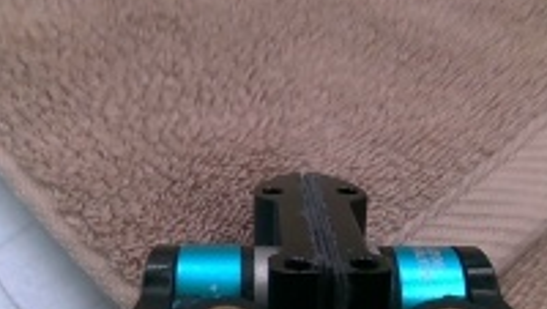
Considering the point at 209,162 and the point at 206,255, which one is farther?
the point at 209,162

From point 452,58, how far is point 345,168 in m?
0.060

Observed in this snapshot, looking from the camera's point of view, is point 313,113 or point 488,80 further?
point 488,80

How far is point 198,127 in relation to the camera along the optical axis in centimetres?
12.9

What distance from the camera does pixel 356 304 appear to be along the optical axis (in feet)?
0.254

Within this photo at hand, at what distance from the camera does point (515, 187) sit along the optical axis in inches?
5.20

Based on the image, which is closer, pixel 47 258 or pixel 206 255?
pixel 206 255

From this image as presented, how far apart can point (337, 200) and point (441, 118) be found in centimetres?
6.2

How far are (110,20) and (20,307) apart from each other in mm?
75

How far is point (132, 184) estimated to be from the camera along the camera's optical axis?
0.370 ft

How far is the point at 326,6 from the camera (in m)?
0.172

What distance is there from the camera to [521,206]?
0.127 metres

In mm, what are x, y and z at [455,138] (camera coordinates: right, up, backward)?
(43, 4, -144)

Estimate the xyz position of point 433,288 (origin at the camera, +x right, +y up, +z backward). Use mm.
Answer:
(22, -18, -81)

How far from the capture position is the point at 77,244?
103 millimetres

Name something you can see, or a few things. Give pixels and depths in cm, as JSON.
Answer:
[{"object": "hem", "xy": [507, 200], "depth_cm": 12.8}]

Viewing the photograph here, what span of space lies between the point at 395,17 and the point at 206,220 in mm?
94

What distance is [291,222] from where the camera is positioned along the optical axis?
8.9 cm
